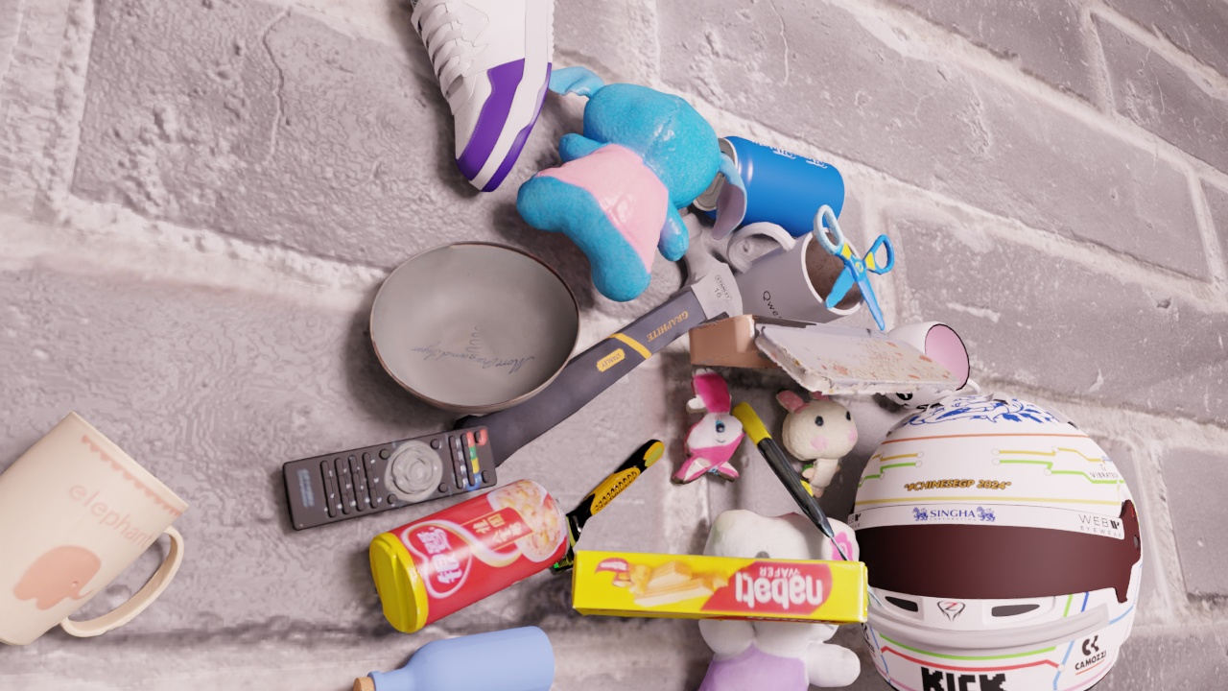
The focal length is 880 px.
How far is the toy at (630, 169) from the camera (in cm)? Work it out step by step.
Opposite edges: (553, 72), (725, 235)
Real size across the line of sight ≈ 19.8 cm
Apparent size = √((725 − 553)² + (235 − 72)²) = 237 px
Depth = focal length × real size / apparent size = 880 × 19.8 / 237 = 73.5 cm
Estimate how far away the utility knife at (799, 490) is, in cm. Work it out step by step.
Opposite edges: (737, 404), (851, 560)
Real size across the line of sight ≈ 15.8 cm
Apparent size = √((851 − 737)² + (560 − 404)²) = 193 px
Depth = focal length × real size / apparent size = 880 × 15.8 / 193 = 72.0 cm
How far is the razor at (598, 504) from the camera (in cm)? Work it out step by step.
Opposite edges: (658, 439), (551, 571)
Real size across the line of sight ≈ 13.6 cm
Apparent size = √((658 − 551)² + (571 − 439)²) = 170 px
Depth = focal length × real size / apparent size = 880 × 13.6 / 170 = 70.4 cm
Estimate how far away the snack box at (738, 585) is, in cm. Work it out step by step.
Opposite edges: (572, 581), (868, 595)
Real size across the line of sight ≈ 21.4 cm
Apparent size = √((868 − 572)² + (595 − 581)²) = 296 px
Depth = focal length × real size / apparent size = 880 × 21.4 / 296 = 63.6 cm
